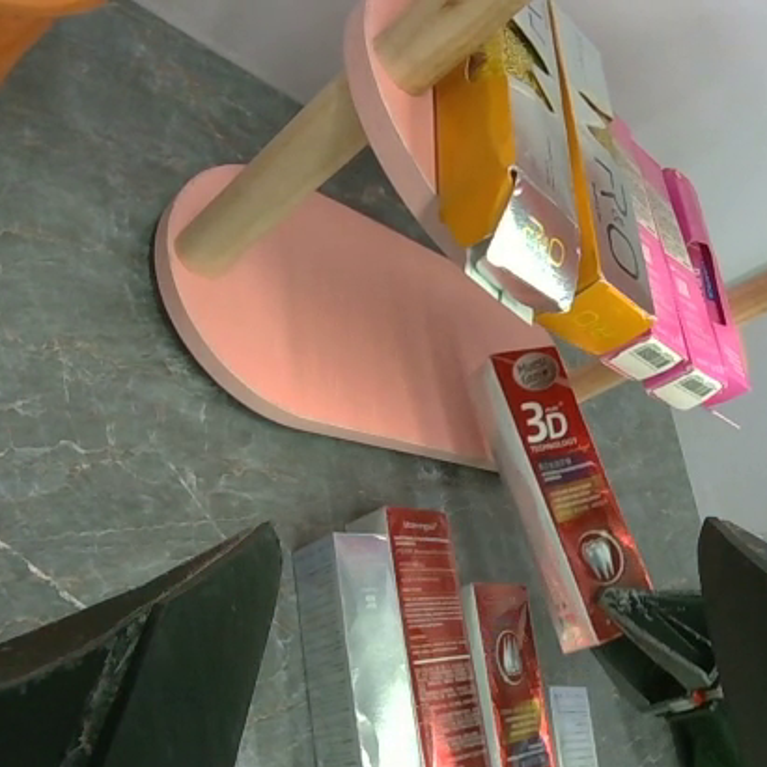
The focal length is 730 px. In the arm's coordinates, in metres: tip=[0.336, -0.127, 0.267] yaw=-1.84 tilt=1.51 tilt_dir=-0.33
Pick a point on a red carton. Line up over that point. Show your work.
Red carton: pixel (529, 411)
Going straight down, the gripper lands at: (20, 739)
Error right in the picture ~ 0.200 m
Error up in the picture ~ 0.226 m
Picture right, in the arm's axes = (cos(yaw), sin(yaw)) = (cos(-1.84), sin(-1.84)) = (-0.266, -0.964)
Picture up, in the arm's axes = (-sin(yaw), cos(yaw)) = (0.964, -0.266)
Move = error right * picture right + error up * picture up = 0.200 * (-0.266, -0.964) + 0.226 * (0.964, -0.266) = (0.165, -0.253) m
Target = tip + move = (0.336, -0.127) + (0.165, -0.253) = (0.501, -0.380) m
Distance to move = sqrt(0.165**2 + (-0.253)**2) = 0.302 m
Lined up to begin with (within 0.02 m)? 0.302 >= 0.02, so no
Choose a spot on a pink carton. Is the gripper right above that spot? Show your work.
Pink carton: pixel (736, 381)
Going straight down, the gripper lands at: (20, 739)
Error right in the picture ~ 0.243 m
Error up in the picture ~ 0.209 m
Picture right, in the arm's axes = (cos(yaw), sin(yaw)) = (cos(-1.84), sin(-1.84)) = (-0.266, -0.964)
Picture up, in the arm's axes = (-sin(yaw), cos(yaw)) = (0.964, -0.266)
Move = error right * picture right + error up * picture up = 0.243 * (-0.266, -0.964) + 0.209 * (0.964, -0.266) = (0.137, -0.290) m
Target = tip + move = (0.336, -0.127) + (0.137, -0.290) = (0.473, -0.417) m
Distance to move = sqrt(0.137**2 + (-0.290)**2) = 0.321 m
Lined up (within 0.02 m)? 0.321 >= 0.02, so no
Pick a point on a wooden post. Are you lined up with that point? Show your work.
Wooden post: pixel (433, 36)
Going straight down, the gripper lands at: (20, 739)
Error right in the picture ~ -0.005 m, after correcting for the viewing angle (in raw pixels, the point is right of the landing spot)
Error up in the picture ~ 0.237 m
Picture right, in the arm's axes = (cos(yaw), sin(yaw)) = (cos(-1.84), sin(-1.84)) = (-0.266, -0.964)
Picture up, in the arm's axes = (-sin(yaw), cos(yaw)) = (0.964, -0.266)
Move = error right * picture right + error up * picture up = -0.005 * (-0.266, -0.964) + 0.237 * (0.964, -0.266) = (0.230, -0.058) m
Target = tip + move = (0.336, -0.127) + (0.230, -0.058) = (0.566, -0.185) m
Distance to move = sqrt(0.230**2 + (-0.058)**2) = 0.237 m
Lined up (within 0.02 m)? 0.237 >= 0.02, so no
